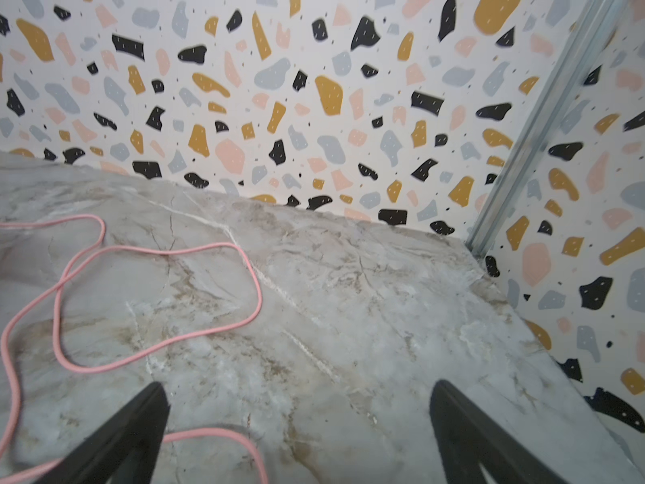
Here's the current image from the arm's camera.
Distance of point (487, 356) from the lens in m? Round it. 0.30
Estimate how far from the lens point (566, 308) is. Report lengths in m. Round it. 0.39
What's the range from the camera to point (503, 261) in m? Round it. 0.51
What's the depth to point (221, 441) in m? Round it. 0.18
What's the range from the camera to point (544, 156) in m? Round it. 0.47
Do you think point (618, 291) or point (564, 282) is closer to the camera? point (618, 291)
